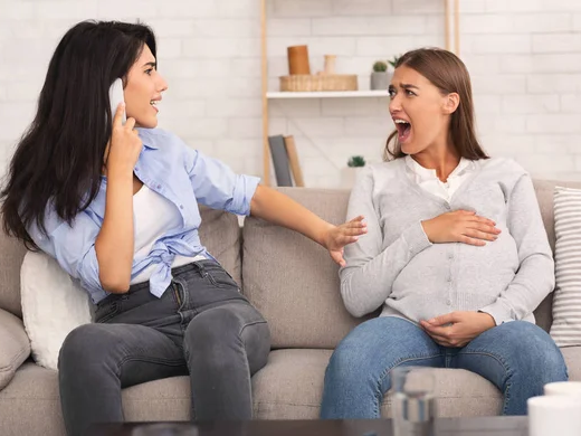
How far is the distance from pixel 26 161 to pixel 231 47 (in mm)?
2303

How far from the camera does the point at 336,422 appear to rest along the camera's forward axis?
153 centimetres

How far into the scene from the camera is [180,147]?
2.47 m

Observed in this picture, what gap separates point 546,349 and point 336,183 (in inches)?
102

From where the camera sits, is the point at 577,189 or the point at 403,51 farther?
the point at 403,51

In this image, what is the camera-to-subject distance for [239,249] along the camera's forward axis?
266cm

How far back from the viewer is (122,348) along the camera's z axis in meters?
2.02

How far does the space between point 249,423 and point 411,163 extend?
117cm

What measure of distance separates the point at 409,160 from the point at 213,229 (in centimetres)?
56

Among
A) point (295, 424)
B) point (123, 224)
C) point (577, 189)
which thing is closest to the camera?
point (295, 424)

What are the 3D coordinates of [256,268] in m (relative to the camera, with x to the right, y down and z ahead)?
(-0.09, 0.14, 2.59)

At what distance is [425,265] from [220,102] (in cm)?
238

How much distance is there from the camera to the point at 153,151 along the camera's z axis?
2.42 metres

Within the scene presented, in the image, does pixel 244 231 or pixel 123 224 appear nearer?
pixel 123 224

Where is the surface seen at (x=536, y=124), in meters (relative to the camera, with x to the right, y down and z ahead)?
(1.15, -0.44, 4.48)

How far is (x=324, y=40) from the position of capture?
4496 millimetres

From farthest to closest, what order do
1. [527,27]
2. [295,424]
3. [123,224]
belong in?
[527,27] → [123,224] → [295,424]

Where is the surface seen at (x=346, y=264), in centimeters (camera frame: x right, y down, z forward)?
(14, 12, 241)

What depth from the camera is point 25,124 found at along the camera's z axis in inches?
179

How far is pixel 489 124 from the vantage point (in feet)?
14.7

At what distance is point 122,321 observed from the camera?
2.26m

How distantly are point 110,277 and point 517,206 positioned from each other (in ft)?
3.41

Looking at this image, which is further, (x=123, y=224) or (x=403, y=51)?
(x=403, y=51)
